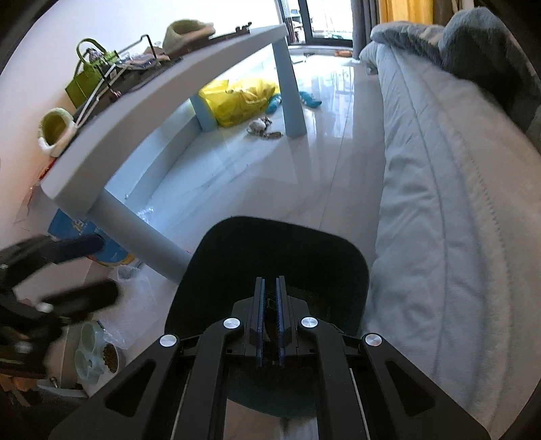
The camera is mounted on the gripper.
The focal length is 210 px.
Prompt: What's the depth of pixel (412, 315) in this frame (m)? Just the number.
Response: 0.113

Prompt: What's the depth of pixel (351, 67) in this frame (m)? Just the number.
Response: 1.122

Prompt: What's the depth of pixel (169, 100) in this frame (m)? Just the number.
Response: 0.216

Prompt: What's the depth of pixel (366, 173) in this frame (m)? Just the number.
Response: 0.617

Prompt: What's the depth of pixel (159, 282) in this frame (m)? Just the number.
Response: 0.567

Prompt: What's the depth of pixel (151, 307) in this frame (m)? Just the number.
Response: 0.531

